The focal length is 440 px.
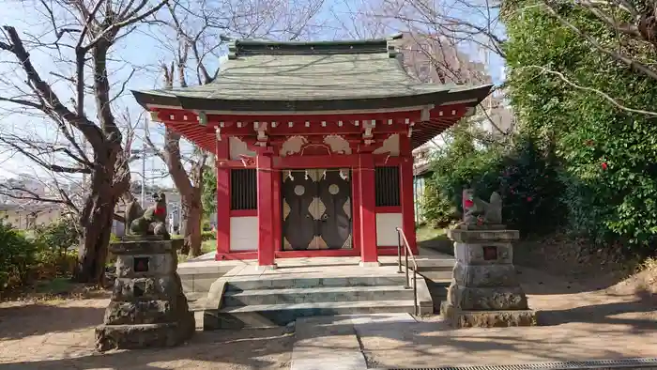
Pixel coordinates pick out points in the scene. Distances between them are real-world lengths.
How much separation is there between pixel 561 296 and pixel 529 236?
462 cm

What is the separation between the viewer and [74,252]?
12.4 metres

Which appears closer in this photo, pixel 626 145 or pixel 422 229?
pixel 626 145

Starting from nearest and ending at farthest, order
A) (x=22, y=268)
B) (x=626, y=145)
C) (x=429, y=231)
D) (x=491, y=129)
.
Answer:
(x=626, y=145), (x=22, y=268), (x=429, y=231), (x=491, y=129)

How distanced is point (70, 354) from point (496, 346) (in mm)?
5126

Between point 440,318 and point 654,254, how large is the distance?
501cm

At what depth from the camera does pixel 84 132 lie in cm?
942

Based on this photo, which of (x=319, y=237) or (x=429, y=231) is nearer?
(x=319, y=237)

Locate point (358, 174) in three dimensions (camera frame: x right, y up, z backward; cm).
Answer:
(59, 21, -866)

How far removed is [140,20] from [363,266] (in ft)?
22.9

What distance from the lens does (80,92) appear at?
9.35 metres

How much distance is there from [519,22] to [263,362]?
918cm

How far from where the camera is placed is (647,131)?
7355 millimetres

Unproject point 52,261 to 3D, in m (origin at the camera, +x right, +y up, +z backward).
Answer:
(-6.92, -1.92, -10.92)

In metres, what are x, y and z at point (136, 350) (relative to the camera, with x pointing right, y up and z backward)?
(-2.36, -2.03, -5.35)

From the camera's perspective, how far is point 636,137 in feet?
24.5

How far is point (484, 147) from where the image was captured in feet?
52.6

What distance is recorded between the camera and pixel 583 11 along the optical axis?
834 centimetres

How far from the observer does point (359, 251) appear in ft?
29.3

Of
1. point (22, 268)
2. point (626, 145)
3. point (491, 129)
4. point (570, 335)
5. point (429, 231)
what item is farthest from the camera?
point (491, 129)

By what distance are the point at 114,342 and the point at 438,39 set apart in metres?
14.8

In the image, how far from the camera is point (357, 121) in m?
7.63

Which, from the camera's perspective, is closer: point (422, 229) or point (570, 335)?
point (570, 335)
